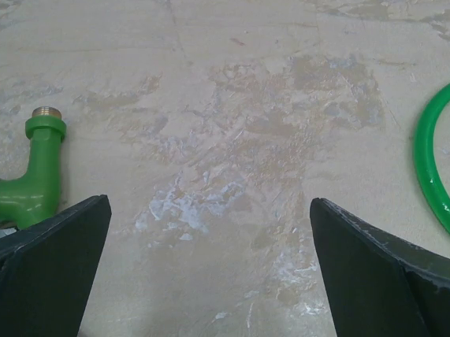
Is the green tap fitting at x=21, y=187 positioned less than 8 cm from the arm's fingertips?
nope
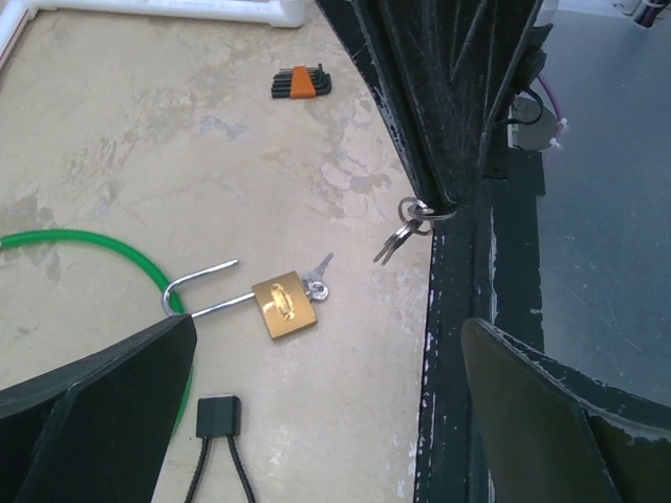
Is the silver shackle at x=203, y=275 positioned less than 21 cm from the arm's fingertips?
nope
